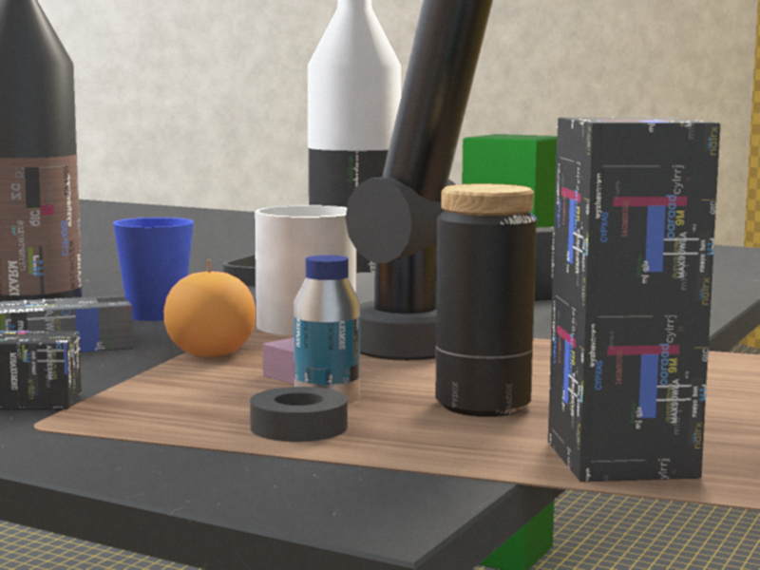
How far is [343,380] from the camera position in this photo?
2.772 feet

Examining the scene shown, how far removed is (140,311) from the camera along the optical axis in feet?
3.701

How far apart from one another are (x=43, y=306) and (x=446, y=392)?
1.212ft

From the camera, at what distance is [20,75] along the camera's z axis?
1004 millimetres

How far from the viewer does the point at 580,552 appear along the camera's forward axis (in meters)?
2.815

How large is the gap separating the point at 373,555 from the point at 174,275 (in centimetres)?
58.3

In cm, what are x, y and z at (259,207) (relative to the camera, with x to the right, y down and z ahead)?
(-38.7, -24.9, 395.8)

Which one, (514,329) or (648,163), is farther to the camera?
(514,329)

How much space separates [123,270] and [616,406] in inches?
22.92

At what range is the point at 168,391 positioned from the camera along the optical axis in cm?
87.9

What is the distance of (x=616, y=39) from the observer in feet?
14.712

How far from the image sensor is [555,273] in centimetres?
73.9

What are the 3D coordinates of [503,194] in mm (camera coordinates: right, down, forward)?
(80, -59, 793)

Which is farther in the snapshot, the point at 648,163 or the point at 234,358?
the point at 234,358

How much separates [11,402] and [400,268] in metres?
0.318

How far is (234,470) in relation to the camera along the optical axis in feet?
2.334

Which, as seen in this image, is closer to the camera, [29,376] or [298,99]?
[29,376]

